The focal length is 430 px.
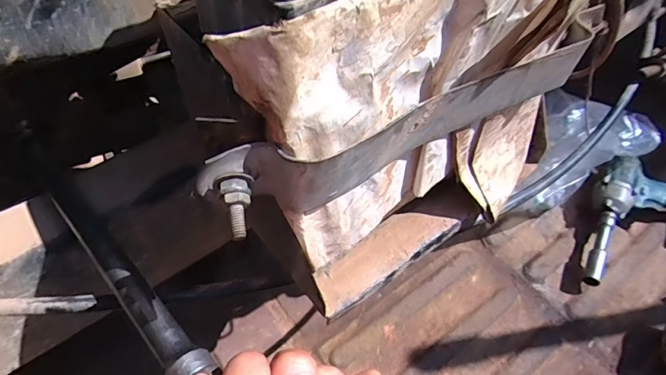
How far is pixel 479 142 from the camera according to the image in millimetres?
249

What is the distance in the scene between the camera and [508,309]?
61.8 centimetres

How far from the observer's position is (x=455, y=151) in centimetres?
23.9

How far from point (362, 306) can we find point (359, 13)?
0.522m

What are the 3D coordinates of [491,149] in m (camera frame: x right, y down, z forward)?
(0.099, -0.024, 0.270)

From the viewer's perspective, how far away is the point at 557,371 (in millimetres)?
568

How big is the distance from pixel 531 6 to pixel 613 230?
62.3cm

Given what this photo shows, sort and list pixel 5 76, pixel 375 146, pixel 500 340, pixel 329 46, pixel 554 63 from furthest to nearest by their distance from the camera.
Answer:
pixel 500 340 → pixel 5 76 → pixel 554 63 → pixel 375 146 → pixel 329 46

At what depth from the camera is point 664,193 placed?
2.304ft

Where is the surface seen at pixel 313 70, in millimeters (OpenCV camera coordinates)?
(-7, -40, 149)

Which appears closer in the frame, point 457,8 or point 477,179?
point 457,8

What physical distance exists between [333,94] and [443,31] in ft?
0.198

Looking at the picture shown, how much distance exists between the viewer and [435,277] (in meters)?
0.641

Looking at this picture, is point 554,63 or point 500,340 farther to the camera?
point 500,340

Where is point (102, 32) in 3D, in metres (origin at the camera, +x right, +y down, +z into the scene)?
(-0.107, -0.072, 0.202)

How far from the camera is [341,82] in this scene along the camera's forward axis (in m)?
0.158

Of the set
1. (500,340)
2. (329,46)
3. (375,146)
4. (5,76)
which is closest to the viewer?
(329,46)

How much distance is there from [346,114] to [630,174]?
0.716m

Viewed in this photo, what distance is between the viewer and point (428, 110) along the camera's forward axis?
187 mm

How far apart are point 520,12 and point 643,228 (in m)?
0.672

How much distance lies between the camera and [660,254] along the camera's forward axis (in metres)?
0.689

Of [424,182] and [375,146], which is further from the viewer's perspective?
[424,182]

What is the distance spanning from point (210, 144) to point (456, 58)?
0.111m
